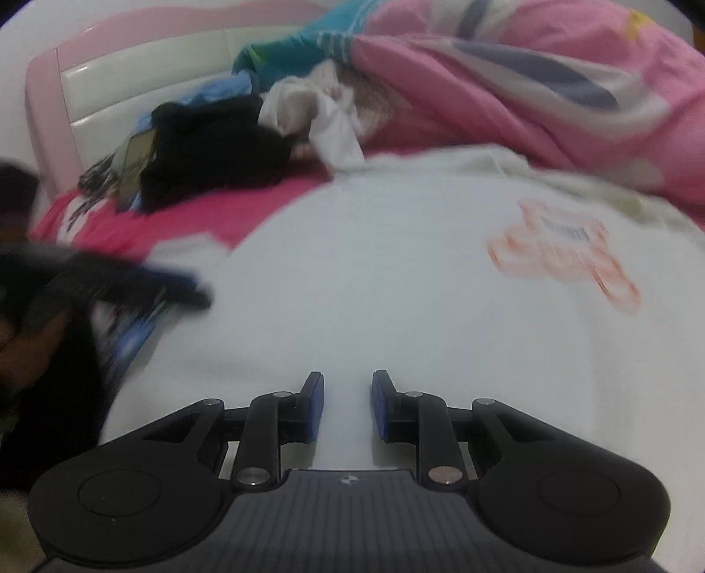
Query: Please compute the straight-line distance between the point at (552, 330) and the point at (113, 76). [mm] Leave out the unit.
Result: 1267
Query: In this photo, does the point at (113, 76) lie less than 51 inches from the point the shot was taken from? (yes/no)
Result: yes
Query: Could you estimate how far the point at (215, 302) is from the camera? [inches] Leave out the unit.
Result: 8.7
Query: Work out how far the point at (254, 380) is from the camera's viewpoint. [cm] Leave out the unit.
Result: 16.3
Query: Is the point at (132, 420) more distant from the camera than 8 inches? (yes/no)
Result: no
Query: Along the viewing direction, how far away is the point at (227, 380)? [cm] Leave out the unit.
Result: 16.3
